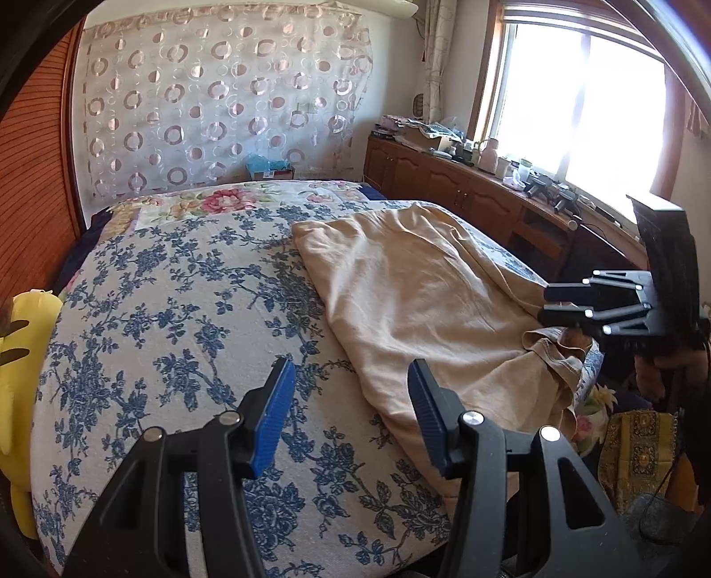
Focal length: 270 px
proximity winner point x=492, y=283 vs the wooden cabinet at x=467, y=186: point x=492, y=283
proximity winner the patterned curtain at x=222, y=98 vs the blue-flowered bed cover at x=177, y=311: blue-flowered bed cover
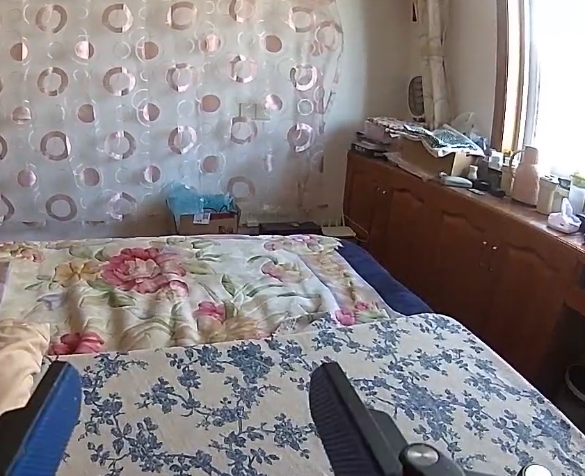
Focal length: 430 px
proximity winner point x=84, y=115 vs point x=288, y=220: point x=84, y=115
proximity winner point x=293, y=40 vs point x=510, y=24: point x=510, y=24
